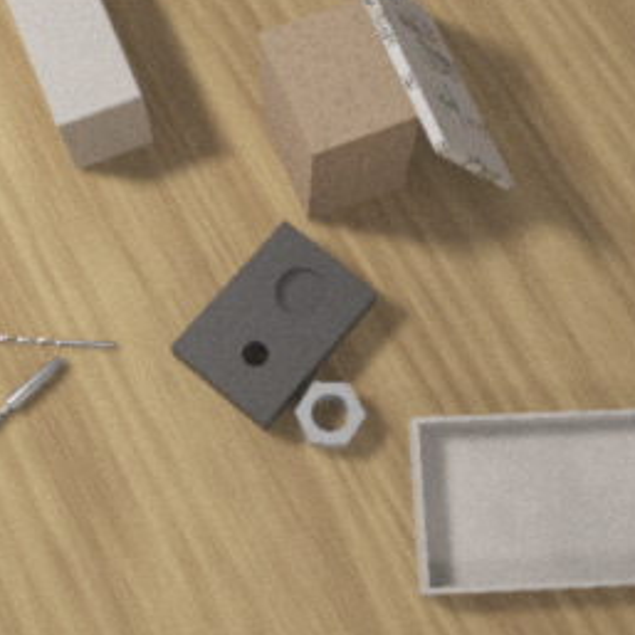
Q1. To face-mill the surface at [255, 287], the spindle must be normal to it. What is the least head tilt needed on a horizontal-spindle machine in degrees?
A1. 90 deg

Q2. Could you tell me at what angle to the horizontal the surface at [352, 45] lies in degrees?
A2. 0 deg

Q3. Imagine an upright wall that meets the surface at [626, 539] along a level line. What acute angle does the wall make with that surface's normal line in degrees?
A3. 0 deg

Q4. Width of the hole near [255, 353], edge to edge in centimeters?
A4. 1.1 cm

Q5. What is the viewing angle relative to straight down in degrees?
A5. 16 deg

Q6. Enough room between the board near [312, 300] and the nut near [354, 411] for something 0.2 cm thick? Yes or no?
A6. yes

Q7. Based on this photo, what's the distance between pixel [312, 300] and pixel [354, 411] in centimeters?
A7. 5.2 cm

